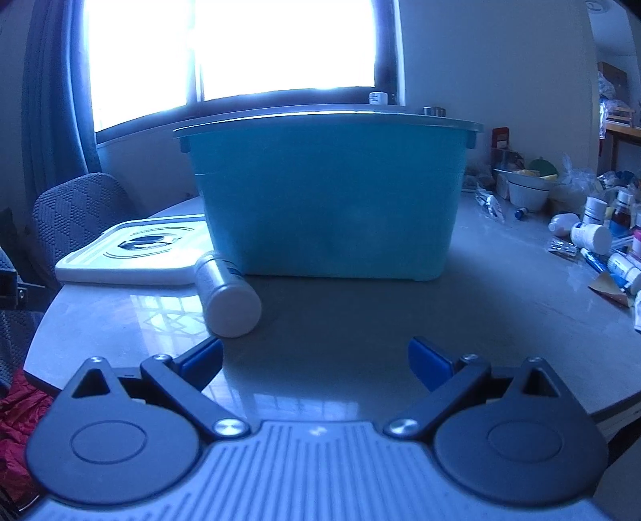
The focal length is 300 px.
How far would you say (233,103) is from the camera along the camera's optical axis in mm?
879

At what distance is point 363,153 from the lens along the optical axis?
22.7 cm

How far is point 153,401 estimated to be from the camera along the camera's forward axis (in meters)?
0.07

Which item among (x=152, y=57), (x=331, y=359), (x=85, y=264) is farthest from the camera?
(x=152, y=57)

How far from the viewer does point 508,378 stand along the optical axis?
0.07 meters

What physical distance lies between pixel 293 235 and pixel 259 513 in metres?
0.26

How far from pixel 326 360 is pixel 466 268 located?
0.21m

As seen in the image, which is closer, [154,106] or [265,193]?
[265,193]

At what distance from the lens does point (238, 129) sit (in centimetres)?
22.5

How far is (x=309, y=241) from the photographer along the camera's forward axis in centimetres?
28.1

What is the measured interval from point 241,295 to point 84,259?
349 mm

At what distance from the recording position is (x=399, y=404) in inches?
6.45

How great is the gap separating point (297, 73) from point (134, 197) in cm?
73.0

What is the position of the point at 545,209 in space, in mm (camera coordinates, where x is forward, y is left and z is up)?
(541, -524, 140)

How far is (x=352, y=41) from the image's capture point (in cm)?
79.1

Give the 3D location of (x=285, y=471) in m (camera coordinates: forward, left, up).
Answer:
(0.042, 0.006, -0.035)

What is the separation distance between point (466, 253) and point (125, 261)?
456 millimetres

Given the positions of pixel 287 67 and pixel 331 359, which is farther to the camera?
pixel 287 67

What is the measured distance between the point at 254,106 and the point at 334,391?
3.207ft

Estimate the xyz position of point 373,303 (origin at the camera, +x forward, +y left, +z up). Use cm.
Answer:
(26.5, -4.6, -3.1)

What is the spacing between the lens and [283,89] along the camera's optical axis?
860 mm

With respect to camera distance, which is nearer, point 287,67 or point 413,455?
point 413,455

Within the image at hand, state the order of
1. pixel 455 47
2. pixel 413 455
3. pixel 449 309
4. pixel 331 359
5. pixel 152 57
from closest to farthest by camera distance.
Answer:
1. pixel 413 455
2. pixel 331 359
3. pixel 449 309
4. pixel 455 47
5. pixel 152 57
